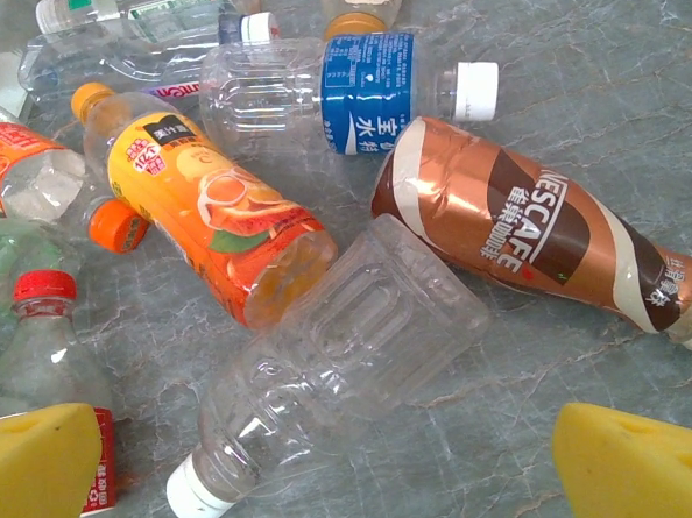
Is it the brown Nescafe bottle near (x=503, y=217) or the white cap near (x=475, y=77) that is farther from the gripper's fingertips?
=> The white cap
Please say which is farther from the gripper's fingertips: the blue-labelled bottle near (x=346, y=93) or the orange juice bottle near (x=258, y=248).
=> The blue-labelled bottle
